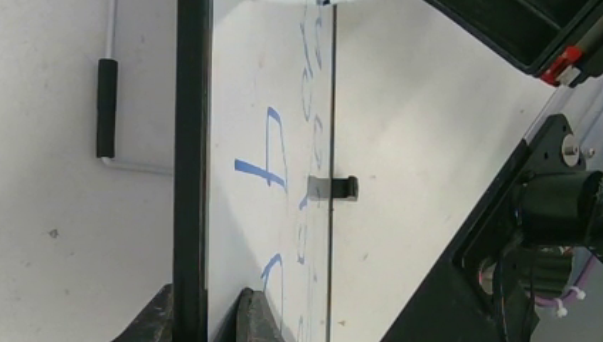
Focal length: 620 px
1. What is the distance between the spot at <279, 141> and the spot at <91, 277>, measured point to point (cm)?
17.3 centimetres.
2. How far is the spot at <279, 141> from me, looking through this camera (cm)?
19.8 centimetres.
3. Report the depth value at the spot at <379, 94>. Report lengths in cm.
46.7 centimetres.
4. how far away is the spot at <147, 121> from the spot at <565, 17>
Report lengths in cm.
21.5 centimetres.
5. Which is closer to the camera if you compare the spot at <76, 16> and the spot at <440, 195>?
The spot at <76, 16>.
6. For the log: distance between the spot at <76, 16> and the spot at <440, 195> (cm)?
30.9 centimetres.
